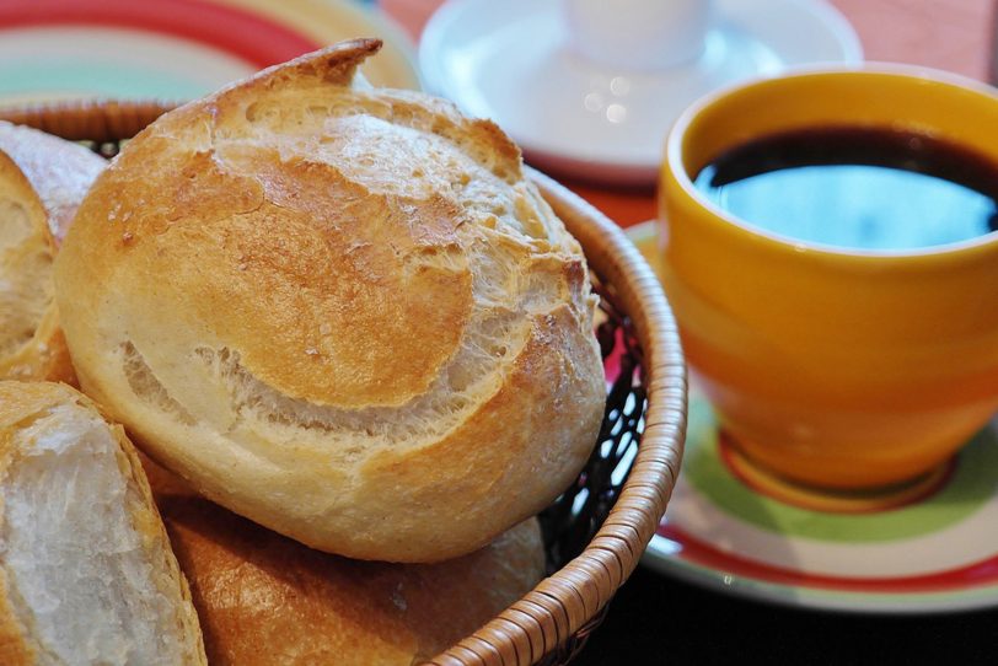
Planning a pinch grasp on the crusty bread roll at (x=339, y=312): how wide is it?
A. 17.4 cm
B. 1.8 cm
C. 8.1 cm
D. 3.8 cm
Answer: C. 8.1 cm
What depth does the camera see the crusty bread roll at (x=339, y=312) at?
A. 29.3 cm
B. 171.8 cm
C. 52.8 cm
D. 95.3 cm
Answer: A. 29.3 cm
